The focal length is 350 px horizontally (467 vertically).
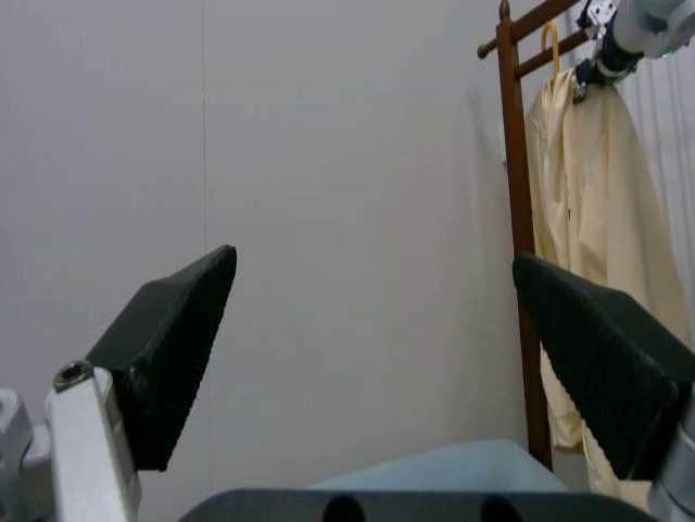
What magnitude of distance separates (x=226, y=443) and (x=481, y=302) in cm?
63.2

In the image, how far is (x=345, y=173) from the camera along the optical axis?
2.425ft

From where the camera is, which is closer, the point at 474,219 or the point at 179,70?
the point at 179,70

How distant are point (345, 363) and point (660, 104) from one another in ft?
3.155

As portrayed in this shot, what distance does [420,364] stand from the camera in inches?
31.07

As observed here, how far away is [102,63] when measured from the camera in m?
0.563

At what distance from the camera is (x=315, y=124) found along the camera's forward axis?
720 millimetres

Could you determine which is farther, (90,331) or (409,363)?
(409,363)

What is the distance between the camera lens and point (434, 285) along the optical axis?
81.8 centimetres

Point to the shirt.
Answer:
(595, 207)

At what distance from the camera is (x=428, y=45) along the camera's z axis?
0.871m

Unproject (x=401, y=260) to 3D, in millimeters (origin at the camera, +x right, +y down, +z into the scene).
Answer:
(128, -3, 782)

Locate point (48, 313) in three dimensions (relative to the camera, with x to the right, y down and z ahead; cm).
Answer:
(-43.0, 5.6, 50.6)

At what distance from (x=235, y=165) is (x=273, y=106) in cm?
12.2

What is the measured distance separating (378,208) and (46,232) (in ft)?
1.886

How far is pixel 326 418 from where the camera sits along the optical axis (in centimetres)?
69.1

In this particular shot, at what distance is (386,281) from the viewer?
761 millimetres

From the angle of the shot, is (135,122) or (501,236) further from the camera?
(501,236)
